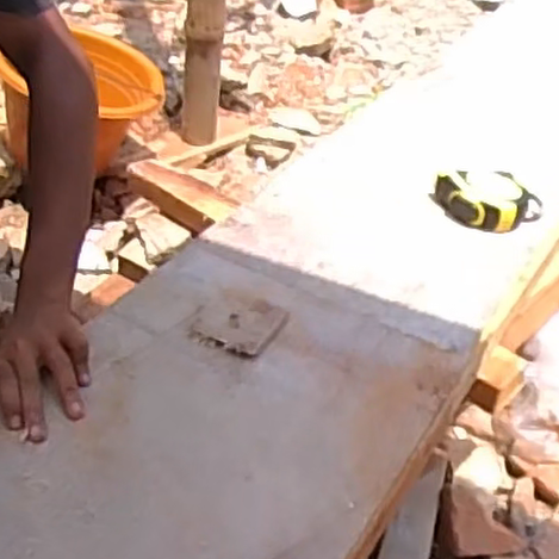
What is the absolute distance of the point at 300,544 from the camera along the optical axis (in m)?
0.620

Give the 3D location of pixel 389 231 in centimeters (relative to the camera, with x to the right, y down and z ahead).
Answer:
(12.7, -5.6, 96.9)

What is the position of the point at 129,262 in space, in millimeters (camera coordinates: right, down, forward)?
(-202, -22, 1114)

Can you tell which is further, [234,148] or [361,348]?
[234,148]

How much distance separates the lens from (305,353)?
781 millimetres

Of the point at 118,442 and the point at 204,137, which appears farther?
the point at 204,137

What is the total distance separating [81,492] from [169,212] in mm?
543

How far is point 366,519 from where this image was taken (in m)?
0.646

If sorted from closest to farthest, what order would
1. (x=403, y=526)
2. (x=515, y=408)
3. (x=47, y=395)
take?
(x=47, y=395)
(x=403, y=526)
(x=515, y=408)

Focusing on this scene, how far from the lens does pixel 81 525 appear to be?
2.027 feet

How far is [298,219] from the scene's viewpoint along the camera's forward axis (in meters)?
0.975

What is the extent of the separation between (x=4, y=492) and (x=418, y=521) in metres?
0.453

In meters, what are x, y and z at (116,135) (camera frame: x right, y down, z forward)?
(-0.262, -0.231, 1.326)

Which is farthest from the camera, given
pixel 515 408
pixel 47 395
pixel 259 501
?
pixel 515 408

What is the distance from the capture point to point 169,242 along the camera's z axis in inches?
43.55

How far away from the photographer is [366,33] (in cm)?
180.5

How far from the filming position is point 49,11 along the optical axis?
0.827m

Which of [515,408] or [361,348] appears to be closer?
[361,348]

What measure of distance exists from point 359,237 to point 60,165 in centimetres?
34.3

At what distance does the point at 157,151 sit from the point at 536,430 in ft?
2.510

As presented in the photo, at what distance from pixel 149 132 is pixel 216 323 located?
74.5 cm

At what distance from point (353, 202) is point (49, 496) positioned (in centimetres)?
52.6

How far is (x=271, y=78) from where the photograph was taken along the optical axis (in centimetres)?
162.2
